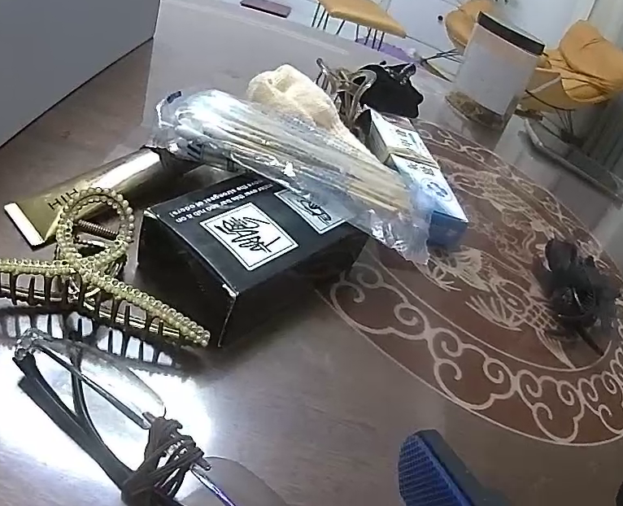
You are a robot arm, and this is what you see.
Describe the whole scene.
A shiny brown table with a pale decorative pattern holds a clutter of personal items, including a black box, a bag of cotton swabs, a gold tube, a beaded hair claw and glasses. A clear jar with a dark lid stands toward the back. Yellow-orange chairs are visible beyond the table.
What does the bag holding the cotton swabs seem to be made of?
Clear plastic
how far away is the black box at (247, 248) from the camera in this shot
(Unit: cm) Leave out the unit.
20
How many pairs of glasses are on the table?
There is one pair of glasses on the table.
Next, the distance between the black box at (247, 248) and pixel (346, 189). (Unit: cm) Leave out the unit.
6
